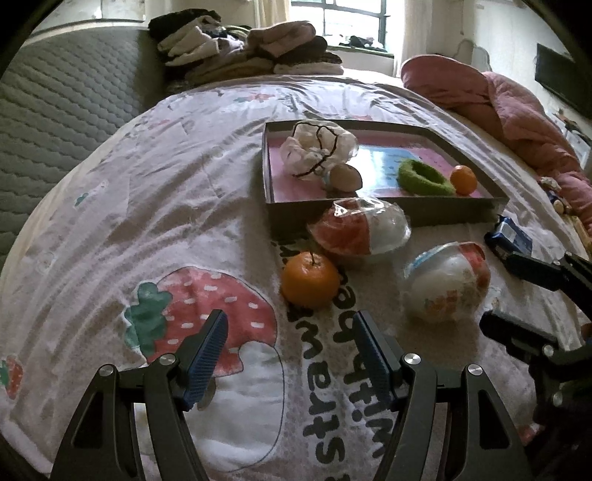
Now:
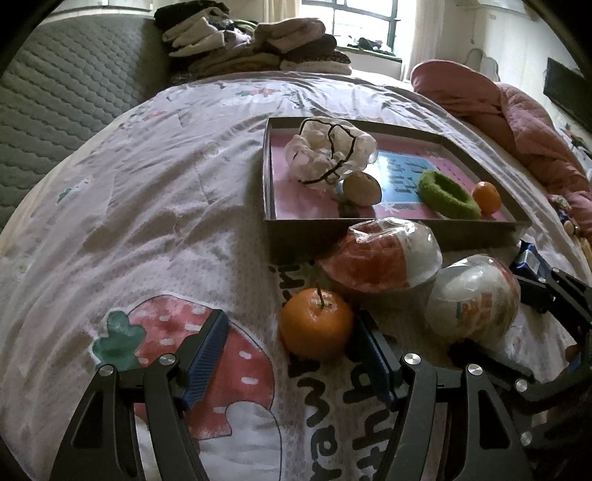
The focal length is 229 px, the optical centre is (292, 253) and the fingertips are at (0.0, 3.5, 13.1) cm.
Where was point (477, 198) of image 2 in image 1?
[453, 180]
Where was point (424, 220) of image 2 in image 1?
[399, 198]
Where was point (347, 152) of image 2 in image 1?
[331, 148]
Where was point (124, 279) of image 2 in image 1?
[150, 259]
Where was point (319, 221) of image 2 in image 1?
[309, 202]
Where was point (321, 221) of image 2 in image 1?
[310, 201]
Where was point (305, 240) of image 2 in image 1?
[298, 220]
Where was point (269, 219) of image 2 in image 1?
[269, 203]
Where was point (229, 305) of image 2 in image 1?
[240, 270]
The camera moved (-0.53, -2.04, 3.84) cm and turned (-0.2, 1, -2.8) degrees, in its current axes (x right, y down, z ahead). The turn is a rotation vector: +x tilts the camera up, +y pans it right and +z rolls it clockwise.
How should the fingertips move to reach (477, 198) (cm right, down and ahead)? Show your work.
In image 1: (453, 180)
Lens distortion: too large to triangulate
Depth ≈ 19.0 cm
Right of the camera ≈ 21.0 cm
Down from the camera ≈ -6.3 cm
Offset = (right, down, depth) − fingertips = (21.0, -6.3, 19.0) − (0.0, 3.5, 13.1) = (21.0, -9.8, 5.9) cm
Would closing now pinch that exact spot? no
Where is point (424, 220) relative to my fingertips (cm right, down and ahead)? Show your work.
In image 1: (399, 198)
Lens distortion: too large to triangulate
Depth ≈ 13.7 cm
Right of the camera ≈ 9.0 cm
Down from the camera ≈ -2.3 cm
Offset = (right, down, depth) − fingertips = (9.0, -2.3, 13.7) − (0.0, 3.5, 13.1) = (9.0, -5.8, 0.6) cm
Would closing now pinch that exact spot? no
